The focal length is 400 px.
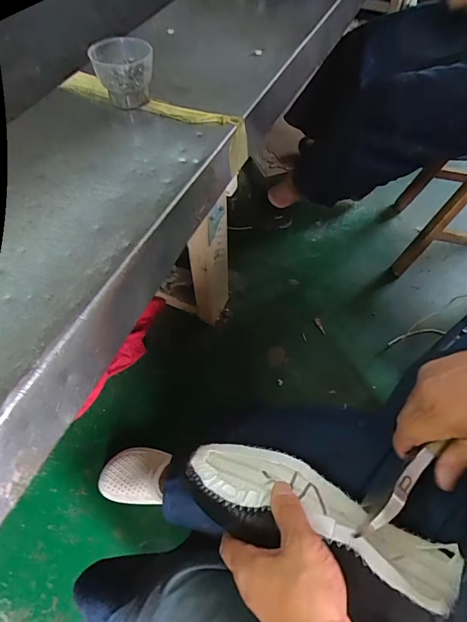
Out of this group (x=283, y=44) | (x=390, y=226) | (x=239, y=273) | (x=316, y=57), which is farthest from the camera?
(x=390, y=226)

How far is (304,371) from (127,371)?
1.481ft

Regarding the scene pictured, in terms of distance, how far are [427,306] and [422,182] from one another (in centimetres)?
38.0

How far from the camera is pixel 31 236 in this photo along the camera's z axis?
0.340m

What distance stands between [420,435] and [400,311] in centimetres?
83.1

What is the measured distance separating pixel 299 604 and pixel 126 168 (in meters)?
0.384

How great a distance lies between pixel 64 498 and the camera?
2.849 ft

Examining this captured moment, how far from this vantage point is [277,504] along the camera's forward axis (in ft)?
1.076

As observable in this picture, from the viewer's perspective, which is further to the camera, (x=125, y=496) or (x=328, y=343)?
(x=328, y=343)

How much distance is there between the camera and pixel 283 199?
1179mm

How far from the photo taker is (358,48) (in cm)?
82.3

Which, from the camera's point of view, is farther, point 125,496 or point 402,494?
point 125,496

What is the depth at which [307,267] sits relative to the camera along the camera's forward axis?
121.8 centimetres

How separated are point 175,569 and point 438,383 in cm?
30.4

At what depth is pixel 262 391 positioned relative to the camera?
3.238 feet

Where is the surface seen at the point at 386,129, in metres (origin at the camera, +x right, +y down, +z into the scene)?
(0.309, -0.366, 0.798)

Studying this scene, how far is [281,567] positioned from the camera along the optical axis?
0.926 ft

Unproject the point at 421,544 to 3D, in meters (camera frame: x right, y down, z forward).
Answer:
(0.157, 0.196, 0.331)

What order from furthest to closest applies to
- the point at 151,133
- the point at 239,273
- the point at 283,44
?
the point at 239,273 > the point at 283,44 > the point at 151,133

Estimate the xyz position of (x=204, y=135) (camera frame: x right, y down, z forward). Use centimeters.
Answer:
(-3.0, -18.1, 41.0)

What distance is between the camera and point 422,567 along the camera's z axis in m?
0.315

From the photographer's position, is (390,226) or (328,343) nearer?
(328,343)

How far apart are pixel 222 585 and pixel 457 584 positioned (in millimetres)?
197
